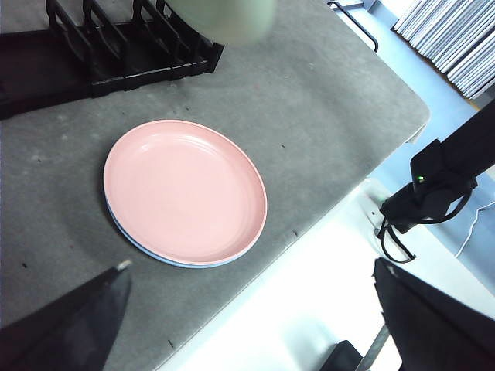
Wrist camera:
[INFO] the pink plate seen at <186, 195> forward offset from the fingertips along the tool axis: 0.31 meters
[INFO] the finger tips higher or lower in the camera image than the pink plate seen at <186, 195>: Lower
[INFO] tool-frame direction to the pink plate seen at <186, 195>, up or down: Down
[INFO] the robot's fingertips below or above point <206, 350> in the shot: Above
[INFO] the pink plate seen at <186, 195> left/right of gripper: Left
